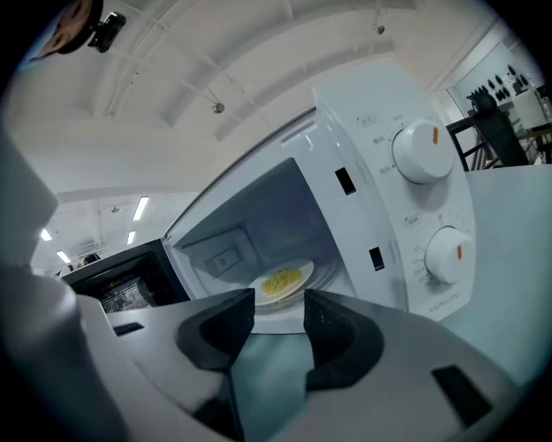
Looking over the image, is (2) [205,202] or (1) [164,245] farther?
(1) [164,245]

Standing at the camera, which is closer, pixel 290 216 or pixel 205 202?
pixel 205 202

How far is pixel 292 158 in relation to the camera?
122mm

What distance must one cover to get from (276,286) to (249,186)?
0.195 m

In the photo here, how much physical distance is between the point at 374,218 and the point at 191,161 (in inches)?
121.43

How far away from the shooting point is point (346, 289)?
15.6cm

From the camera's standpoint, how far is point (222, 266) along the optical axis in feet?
1.163

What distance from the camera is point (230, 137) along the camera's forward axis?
3.260 m

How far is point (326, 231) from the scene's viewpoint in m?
0.383

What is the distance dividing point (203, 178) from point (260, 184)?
2875 mm

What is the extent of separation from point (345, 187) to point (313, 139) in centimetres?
5.3

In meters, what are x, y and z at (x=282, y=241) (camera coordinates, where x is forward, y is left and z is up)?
(0.444, -0.021, -0.070)

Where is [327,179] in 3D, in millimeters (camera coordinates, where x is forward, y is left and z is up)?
(113, -46, 37)

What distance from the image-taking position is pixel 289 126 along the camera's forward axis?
113 mm

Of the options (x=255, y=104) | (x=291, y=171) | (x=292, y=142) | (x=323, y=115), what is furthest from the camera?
(x=255, y=104)

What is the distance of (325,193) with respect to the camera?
0.116m

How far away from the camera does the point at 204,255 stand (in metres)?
0.308

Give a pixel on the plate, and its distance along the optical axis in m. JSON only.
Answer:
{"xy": [304, 270], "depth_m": 0.249}
